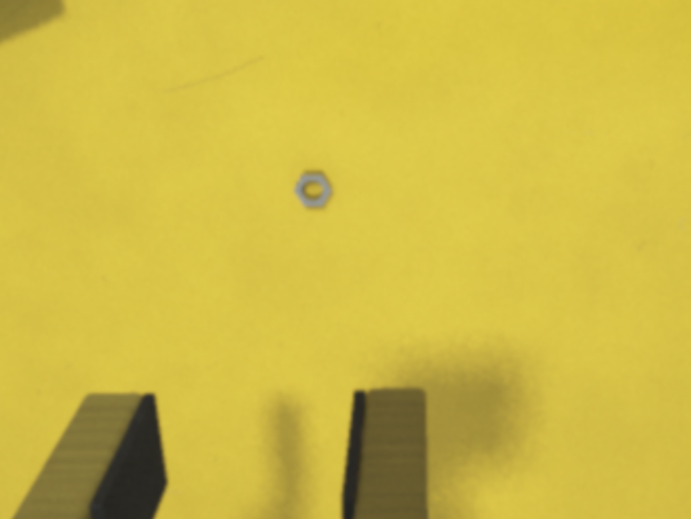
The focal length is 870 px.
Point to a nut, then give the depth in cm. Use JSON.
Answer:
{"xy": [307, 196], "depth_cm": 35.2}

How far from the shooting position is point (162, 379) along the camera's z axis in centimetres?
39.3

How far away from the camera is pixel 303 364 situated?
387mm

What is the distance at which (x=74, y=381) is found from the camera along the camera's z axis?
395mm

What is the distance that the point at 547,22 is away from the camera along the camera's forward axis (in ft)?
1.057

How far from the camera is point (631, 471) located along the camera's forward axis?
0.402 m

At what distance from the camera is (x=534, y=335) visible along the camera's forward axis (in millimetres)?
376
